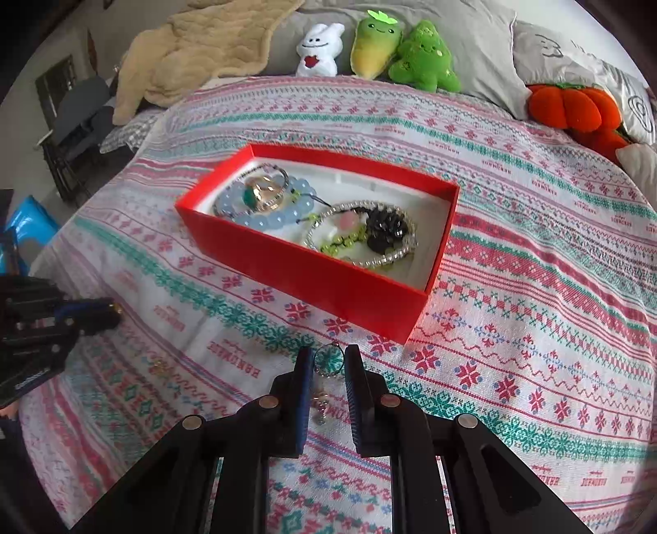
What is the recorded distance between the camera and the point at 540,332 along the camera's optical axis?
12.7cm

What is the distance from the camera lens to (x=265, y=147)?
187 millimetres

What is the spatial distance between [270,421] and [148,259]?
190mm

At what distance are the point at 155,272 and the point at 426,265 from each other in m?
0.204

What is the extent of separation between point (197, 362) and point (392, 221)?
14.6 cm

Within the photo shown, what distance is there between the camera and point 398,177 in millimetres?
155

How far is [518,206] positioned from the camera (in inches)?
7.82

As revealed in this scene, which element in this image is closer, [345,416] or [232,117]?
[345,416]

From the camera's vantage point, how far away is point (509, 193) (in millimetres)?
214

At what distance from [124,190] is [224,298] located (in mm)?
265

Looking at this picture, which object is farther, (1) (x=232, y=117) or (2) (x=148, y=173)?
(1) (x=232, y=117)

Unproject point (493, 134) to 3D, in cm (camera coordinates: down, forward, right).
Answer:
(-21.2, 24.5, 22.4)

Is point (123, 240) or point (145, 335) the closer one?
point (145, 335)

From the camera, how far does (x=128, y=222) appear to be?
0.680 feet

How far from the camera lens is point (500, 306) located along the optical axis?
144 mm

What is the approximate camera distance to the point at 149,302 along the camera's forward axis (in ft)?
0.550

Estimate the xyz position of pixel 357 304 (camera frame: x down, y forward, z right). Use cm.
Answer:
(0.8, 12.9, 1.5)
